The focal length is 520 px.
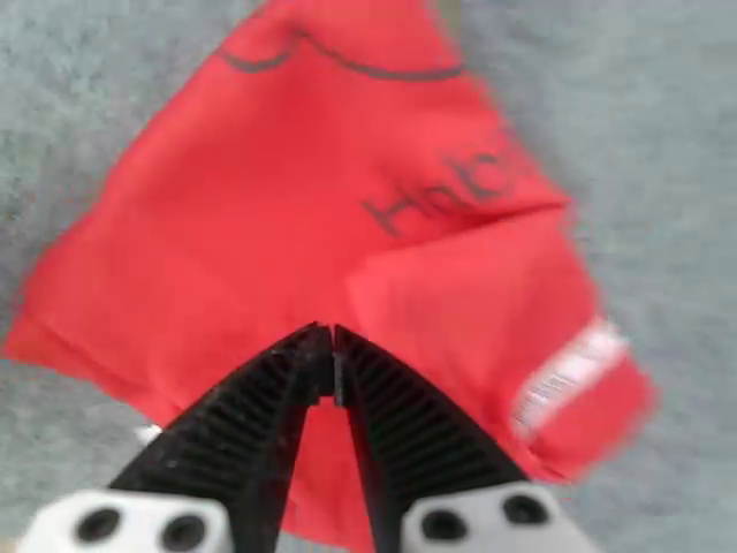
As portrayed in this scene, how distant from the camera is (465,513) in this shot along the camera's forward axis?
75mm

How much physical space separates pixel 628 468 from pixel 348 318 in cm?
14.3

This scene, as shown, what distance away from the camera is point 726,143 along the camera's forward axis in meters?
0.175

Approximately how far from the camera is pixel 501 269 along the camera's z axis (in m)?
0.164

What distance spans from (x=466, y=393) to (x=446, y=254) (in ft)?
0.152

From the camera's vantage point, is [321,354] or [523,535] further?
[321,354]

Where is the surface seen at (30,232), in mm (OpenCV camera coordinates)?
(-111, -13, 175)

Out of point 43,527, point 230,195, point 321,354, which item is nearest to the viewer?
point 43,527

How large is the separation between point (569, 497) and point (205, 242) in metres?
0.184

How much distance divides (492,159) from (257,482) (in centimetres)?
11.4

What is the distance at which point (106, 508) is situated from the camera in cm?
7.5

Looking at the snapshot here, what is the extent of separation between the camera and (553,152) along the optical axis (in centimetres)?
17.4

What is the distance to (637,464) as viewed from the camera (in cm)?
22.0

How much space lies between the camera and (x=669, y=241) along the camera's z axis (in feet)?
0.610

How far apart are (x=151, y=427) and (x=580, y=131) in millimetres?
189

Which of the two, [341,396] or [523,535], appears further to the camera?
[341,396]

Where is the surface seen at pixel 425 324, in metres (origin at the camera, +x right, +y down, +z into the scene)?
(0.020, 0.017, 0.168)

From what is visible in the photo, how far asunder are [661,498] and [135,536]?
0.233 meters

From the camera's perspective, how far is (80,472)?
209mm

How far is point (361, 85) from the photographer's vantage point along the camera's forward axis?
151mm

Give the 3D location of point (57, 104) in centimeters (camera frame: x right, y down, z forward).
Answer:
(-9.4, -5.1, 16.2)

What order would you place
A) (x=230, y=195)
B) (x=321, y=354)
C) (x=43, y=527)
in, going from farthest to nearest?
(x=230, y=195), (x=321, y=354), (x=43, y=527)
